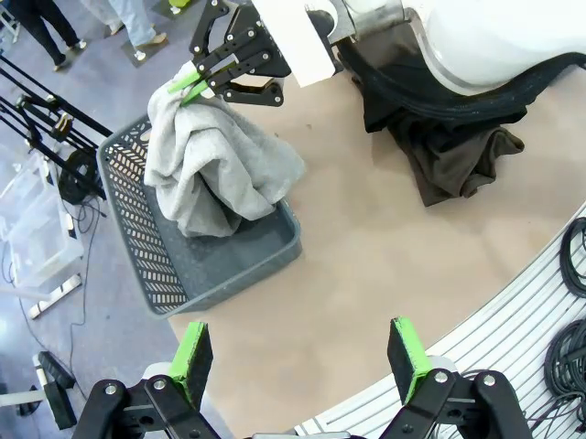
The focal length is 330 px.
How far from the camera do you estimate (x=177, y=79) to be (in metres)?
0.294

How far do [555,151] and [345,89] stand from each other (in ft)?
1.421

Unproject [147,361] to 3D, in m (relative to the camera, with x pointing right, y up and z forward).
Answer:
(-0.690, -0.672, 1.386)

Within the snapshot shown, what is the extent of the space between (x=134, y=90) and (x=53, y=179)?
0.769m

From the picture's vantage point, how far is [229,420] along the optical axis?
459 mm

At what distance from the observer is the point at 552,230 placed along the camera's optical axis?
1.479ft

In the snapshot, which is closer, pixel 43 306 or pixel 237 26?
pixel 237 26

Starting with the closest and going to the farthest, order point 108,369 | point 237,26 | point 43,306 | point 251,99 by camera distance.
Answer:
point 237,26 → point 251,99 → point 108,369 → point 43,306

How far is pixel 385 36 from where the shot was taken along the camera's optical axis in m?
0.520

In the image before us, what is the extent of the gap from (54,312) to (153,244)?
1.630 m

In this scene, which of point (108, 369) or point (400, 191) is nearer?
point (400, 191)

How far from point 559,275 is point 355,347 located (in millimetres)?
513

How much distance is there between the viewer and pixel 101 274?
5.035ft

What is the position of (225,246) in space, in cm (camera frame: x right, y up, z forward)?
(-10.6, -4.0, 52.4)

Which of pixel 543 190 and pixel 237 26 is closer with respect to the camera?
pixel 237 26

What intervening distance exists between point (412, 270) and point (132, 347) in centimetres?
145.1

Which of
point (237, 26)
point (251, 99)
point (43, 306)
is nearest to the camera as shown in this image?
point (237, 26)

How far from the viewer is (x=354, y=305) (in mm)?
478

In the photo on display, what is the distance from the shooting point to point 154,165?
0.315 metres

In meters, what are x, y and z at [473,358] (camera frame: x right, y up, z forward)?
(0.361, -0.270, 0.547)

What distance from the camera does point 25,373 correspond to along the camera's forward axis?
1.473 meters

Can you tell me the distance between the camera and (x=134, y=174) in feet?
1.821

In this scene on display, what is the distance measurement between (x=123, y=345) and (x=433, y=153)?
1.598 m
